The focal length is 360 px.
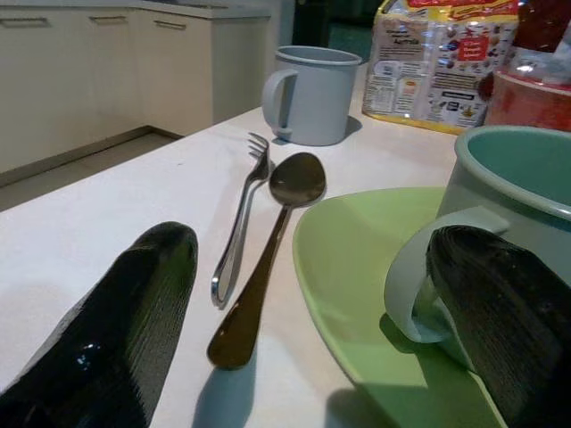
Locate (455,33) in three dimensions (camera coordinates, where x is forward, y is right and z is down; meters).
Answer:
(0.370, 0.175, -0.183)

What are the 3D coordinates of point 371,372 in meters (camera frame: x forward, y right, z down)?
(0.132, 0.031, 0.059)

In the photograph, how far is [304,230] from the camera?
197 millimetres

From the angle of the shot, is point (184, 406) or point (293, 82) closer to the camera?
point (184, 406)

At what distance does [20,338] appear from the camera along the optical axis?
0.480 ft

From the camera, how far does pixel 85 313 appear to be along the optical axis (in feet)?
0.202

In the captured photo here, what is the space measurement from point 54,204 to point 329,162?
8.25 inches

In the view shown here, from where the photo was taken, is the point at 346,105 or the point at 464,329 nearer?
the point at 464,329

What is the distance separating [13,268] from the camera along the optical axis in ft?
0.587

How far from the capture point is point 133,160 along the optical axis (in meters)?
0.293

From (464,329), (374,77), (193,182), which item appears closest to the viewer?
(464,329)

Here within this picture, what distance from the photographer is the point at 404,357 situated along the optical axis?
14.3 cm

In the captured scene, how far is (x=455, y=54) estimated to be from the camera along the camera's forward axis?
0.378 metres

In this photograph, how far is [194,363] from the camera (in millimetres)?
143

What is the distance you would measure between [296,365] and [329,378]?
0.014m

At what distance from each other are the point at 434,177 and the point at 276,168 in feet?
0.458

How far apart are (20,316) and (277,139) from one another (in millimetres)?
254

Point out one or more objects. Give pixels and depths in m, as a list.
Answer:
- slim steel fork [242,223]: 0.228 m
- bronze-bowled metal spoon [267,259]: 0.195 m
- grey-blue mug [312,93]: 0.320 m
- teal ceramic mug [518,206]: 0.111 m
- pale green plate [357,285]: 0.174 m
